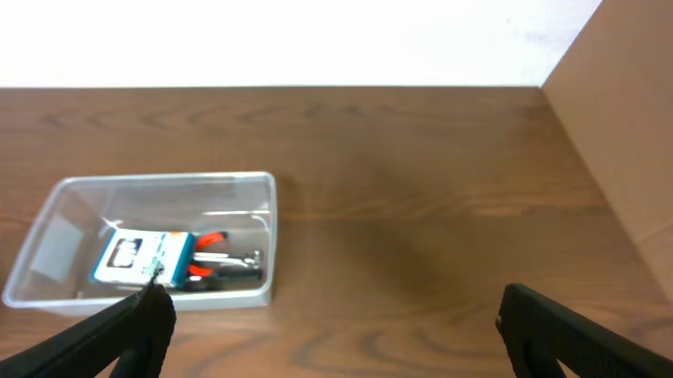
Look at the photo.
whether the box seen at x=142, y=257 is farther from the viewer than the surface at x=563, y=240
Nope.
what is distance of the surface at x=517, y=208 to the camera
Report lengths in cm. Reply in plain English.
Along the camera's viewing axis, the surface at x=517, y=208 is 60.8 cm out.
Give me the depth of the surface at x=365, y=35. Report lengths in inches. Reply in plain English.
Seen from the camera, the surface at x=365, y=35 lies at a depth of 26.8 in.
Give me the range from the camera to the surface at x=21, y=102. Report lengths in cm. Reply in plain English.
The surface at x=21, y=102 sits 71.3 cm from the camera.
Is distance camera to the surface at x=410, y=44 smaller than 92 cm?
Yep.
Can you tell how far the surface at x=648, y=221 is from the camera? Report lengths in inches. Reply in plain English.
The surface at x=648, y=221 appears at a camera distance of 22.0 in.
